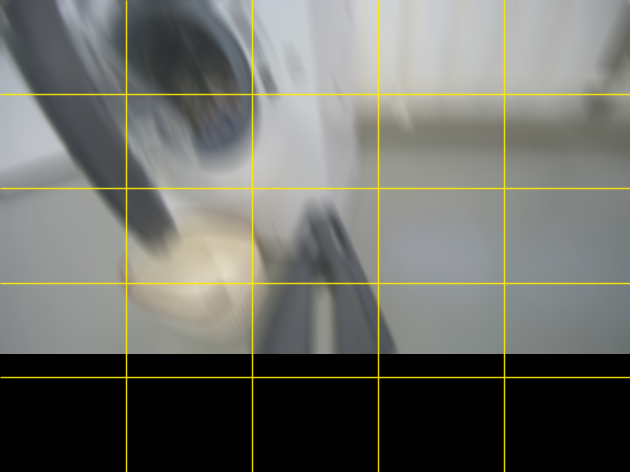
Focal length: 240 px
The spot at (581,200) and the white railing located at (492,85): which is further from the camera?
white railing located at (492,85)
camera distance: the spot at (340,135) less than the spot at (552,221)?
Yes
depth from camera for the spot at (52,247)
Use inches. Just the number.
31.8
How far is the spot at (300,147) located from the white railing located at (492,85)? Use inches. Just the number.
40.3
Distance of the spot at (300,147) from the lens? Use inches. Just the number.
17.6
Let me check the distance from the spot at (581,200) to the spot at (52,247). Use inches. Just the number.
66.9
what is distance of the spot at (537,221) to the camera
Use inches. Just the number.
25.5
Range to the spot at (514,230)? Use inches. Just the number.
24.8
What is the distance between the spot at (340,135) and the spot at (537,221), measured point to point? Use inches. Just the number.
23.5
